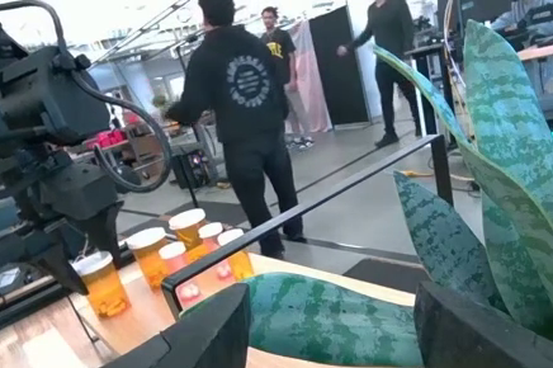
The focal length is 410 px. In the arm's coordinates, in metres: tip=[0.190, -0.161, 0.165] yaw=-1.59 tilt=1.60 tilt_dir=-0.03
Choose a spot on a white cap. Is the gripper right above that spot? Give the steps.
White cap: at (149, 236)
Where the gripper would land: (353, 358)
Gap right in the picture ≈ -0.218 m
Gap up in the picture ≈ 0.378 m
Picture right, in the arm's axes = (cos(yaw), sin(yaw)) = (cos(-1.59), sin(-1.59)) = (-0.019, -1.000)
Picture up, in the arm's axes = (-sin(yaw), cos(yaw)) = (1.000, -0.019)
Move = gap right · picture right + gap up · picture up = -0.218 · (-0.019, -1.000) + 0.378 · (1.000, -0.019) = (0.382, 0.211) m
Goal = tip + move = (0.190, -0.161) + (0.382, 0.211) = (0.572, 0.050) m
Distance to move = √(0.382² + 0.211²) = 0.436 m
Lined up (within 0.02 m)? 0.436 ≥ 0.02, so no
